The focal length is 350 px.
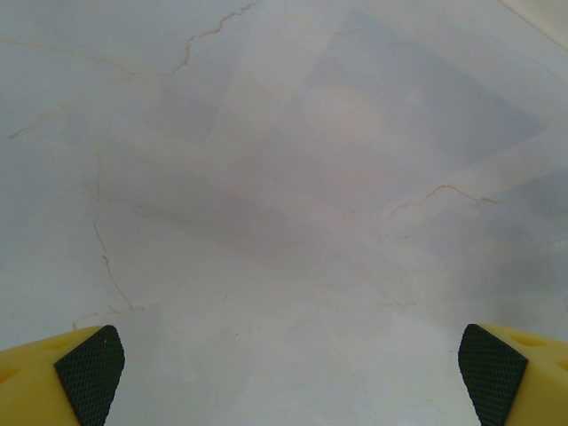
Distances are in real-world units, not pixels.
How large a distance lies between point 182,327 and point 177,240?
0.150 ft

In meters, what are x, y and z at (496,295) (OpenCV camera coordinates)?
(0.167, 0.065, 0.273)

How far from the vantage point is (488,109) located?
343 mm

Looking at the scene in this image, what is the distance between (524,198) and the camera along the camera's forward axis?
32.4cm

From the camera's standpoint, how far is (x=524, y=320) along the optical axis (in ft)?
0.908

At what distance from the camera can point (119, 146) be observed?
19.3 cm

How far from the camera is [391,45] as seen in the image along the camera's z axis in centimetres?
31.3

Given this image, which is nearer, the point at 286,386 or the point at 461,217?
the point at 286,386

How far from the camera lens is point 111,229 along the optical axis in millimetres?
179

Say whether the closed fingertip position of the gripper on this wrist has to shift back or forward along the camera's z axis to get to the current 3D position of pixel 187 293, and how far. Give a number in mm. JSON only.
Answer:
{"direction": "forward", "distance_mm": 91}

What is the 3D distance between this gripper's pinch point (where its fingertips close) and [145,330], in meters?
0.108

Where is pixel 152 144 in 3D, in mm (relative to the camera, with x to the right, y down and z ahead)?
(-76, -39, 201)

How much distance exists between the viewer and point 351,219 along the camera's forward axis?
0.787ft

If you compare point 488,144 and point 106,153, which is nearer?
point 106,153

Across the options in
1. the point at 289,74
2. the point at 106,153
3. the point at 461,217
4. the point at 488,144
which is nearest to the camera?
the point at 106,153

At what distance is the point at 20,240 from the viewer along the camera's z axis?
16.3 centimetres

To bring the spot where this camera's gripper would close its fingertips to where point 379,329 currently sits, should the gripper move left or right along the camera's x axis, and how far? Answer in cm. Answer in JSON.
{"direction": "right", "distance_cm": 5.9}

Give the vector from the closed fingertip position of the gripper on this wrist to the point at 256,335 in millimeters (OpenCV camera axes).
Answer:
(-17, 33, 99)

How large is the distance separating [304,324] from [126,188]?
126 mm

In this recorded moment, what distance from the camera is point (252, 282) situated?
20.0 cm

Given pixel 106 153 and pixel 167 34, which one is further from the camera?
pixel 167 34

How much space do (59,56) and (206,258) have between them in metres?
0.142

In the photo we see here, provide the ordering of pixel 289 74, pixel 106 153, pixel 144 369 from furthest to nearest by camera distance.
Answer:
pixel 289 74, pixel 106 153, pixel 144 369

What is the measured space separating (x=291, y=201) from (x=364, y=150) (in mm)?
78

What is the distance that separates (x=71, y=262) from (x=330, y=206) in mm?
153

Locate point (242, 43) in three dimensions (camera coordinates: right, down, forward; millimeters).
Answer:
(-30, -121, 249)

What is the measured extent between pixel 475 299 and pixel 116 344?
257 millimetres
